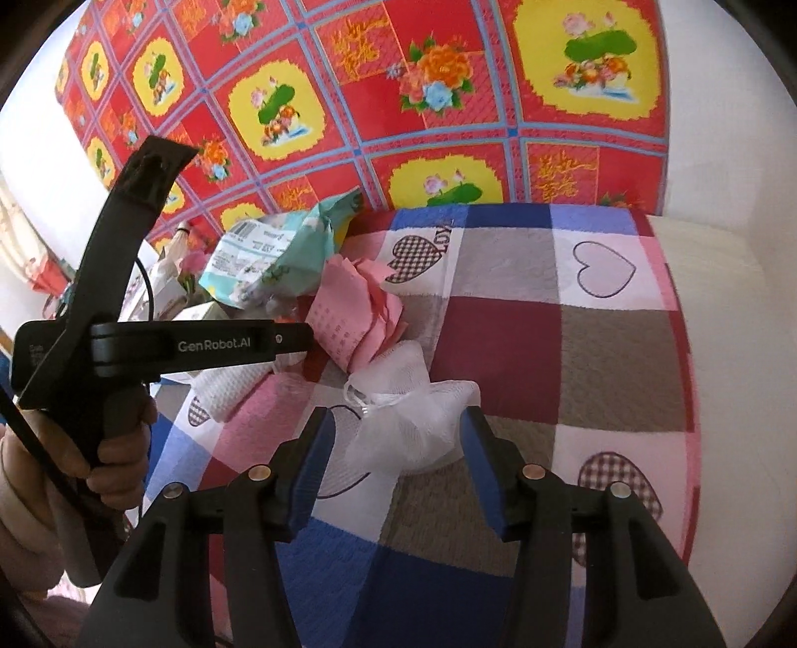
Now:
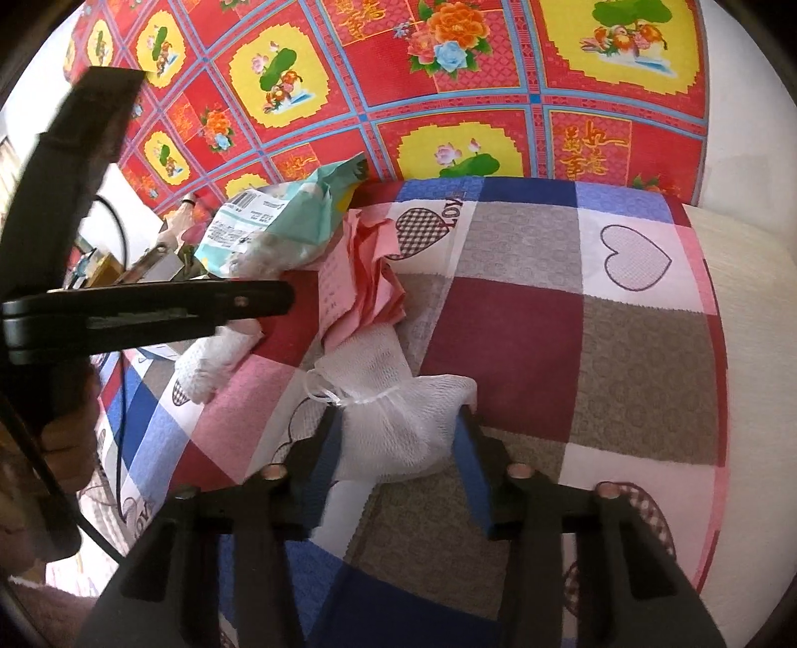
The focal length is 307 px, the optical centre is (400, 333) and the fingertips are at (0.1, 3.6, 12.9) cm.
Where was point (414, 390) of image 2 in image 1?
[425, 395]
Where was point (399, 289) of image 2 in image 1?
[399, 309]
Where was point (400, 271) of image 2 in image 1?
[401, 293]
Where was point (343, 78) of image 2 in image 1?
[339, 114]
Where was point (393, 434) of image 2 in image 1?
[409, 432]
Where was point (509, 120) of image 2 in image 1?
[490, 152]
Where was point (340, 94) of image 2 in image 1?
[336, 129]
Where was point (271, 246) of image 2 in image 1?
[279, 276]
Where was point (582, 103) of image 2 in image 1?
[554, 134]
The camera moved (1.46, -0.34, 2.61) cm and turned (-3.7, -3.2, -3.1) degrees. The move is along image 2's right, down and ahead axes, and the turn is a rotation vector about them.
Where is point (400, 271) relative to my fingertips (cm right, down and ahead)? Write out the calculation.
Same point in image 1: (401, 293)
Lens distortion: small
With the camera's turn undone = (401, 293) rotated by (3.7, 3.2, 3.1) degrees = (421, 273)
Shift in x = 421 − 400 = 21 px
Pixels from centre = 421 − 400 = 21 px
Depth = (focal length × move right − pixels from centre × move ahead) / shift = (307 × 1.46 − 21 × 2.61) / 21 = (448.22 − 54.81) / 21 = 393.41 / 21 = 18.7 cm
Right of the camera = (x − centre x) × depth / focal length = (400 − 400) × 18.7 / 307 = 0.0 cm
Down from the camera = (y − centre y) × depth / focal length = (271 − 333) × 18.7 / 307 = -3.8 cm
Offset = (right, down, depth) − fingertips = (0.0, -3.8, 18.7) − (0.1, 3.6, 12.9) = (-0.1, -7.4, 5.8) cm
Between the fingers? no
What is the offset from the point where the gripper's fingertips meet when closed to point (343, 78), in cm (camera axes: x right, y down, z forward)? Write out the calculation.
Same point in image 1: (339, 114)
Lens distortion: too large to triangulate
Depth by eye ≈ 18.2 cm
Right of the camera ≈ -4.6 cm
Down from the camera ≈ -20.8 cm
Offset = (right, down, depth) − fingertips = (-4.6, -20.8, 18.2) − (0.1, 3.6, 12.9) = (-4.7, -24.4, 5.3) cm
Between the fingers? no
